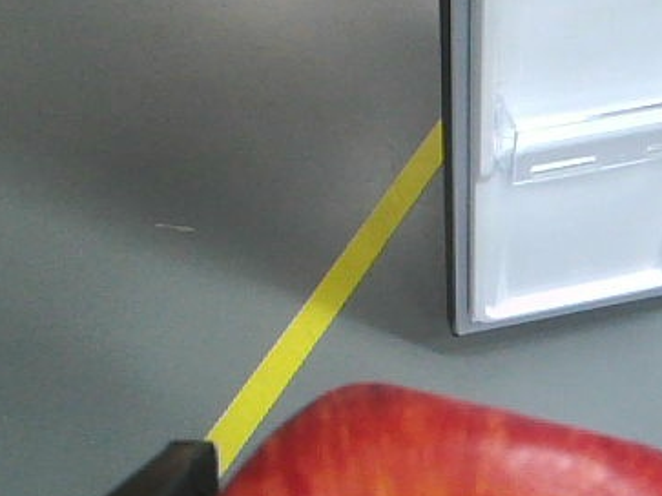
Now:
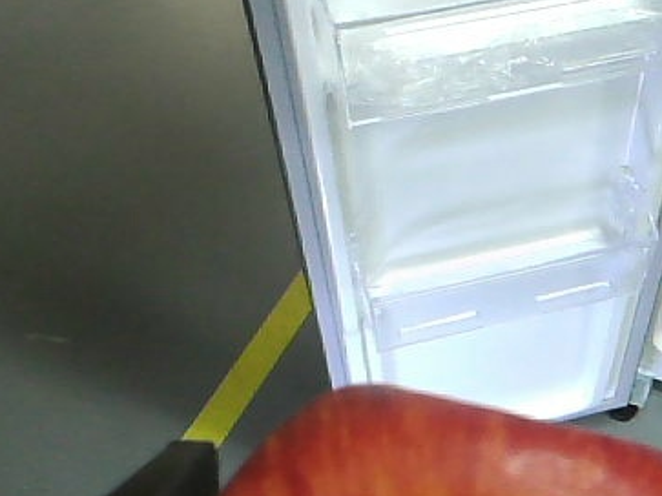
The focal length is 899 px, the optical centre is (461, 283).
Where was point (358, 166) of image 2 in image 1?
[512, 12]
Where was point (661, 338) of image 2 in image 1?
out of view
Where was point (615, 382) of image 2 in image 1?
out of view
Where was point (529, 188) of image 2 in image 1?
[647, 48]
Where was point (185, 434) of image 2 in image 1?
[302, 305]
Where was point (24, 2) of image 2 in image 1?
out of view
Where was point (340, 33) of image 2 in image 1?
out of view
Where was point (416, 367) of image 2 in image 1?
[528, 224]
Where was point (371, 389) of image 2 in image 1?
on the gripper
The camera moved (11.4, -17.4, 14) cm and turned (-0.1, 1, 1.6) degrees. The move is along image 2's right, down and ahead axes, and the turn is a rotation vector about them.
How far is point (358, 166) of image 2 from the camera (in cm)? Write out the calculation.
Match in image 1: (512, 12)
Lens distortion: small
Without the rotation = (512, 12) rotated by (0.1, -1, -1.6) degrees = (489, 9)
Disparity in y = 9 - 166 = -157 px
Pixels from centre = 9 - 283 = -274 px
Depth = (focal length * move down - pixels from centre * move ahead) / disparity = (899 * (-17.4) - (-274) * 14) / (-157) = (-15642.6 - (-3836)) / (-157) = -11806.6 / (-157) = 75.2 cm
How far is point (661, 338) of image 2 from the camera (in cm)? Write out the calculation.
Match in image 1: out of view, so can't triangulate
Depth ~ 121.2 cm
